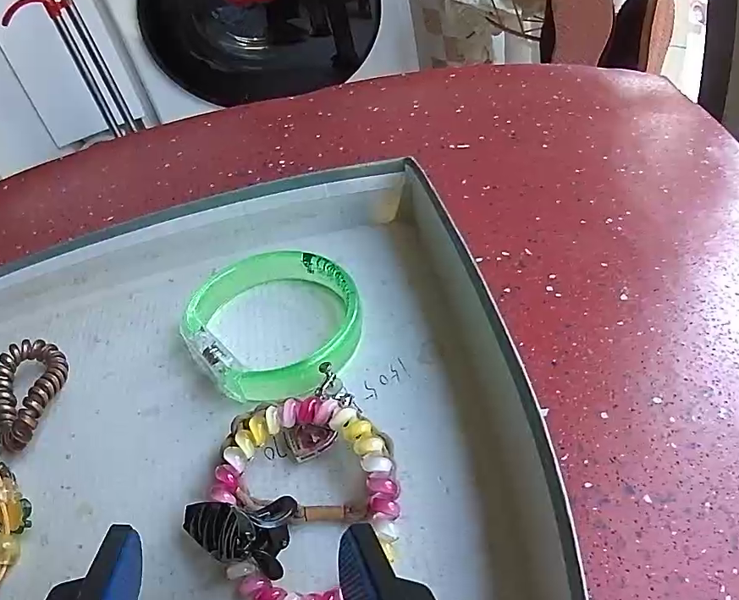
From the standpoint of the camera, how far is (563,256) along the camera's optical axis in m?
0.244

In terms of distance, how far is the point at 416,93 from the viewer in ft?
1.239

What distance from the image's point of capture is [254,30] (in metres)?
0.988

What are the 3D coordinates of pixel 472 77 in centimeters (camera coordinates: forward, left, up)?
(39.3, -9.2, 18.2)

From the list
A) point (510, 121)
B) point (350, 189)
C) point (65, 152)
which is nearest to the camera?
point (350, 189)

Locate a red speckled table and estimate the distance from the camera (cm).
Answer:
[675,355], 20.0 cm

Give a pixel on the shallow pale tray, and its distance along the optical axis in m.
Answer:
(496,371), 0.173 m

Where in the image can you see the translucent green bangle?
[276,326]

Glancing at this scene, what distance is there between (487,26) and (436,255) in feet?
2.566

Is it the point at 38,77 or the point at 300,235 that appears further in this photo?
the point at 38,77

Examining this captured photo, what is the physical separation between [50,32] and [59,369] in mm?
1058

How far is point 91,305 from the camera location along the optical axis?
0.246 meters

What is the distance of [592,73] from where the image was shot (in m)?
0.396

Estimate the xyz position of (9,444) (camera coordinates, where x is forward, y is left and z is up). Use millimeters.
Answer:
(174, 150, -57)

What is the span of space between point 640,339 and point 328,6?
101.0cm

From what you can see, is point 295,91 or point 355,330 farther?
point 295,91

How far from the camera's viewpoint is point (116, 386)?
0.671 feet

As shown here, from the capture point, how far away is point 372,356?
0.671 ft

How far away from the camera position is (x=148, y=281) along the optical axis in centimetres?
25.2

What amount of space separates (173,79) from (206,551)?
1.110 metres
